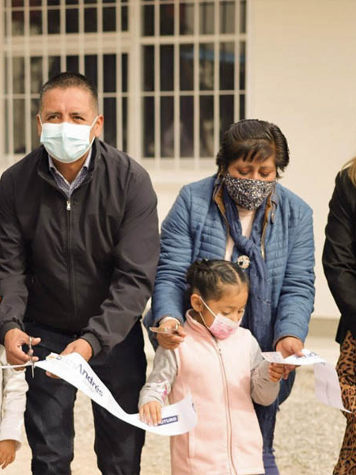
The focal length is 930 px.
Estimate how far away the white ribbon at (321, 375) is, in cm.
358.8
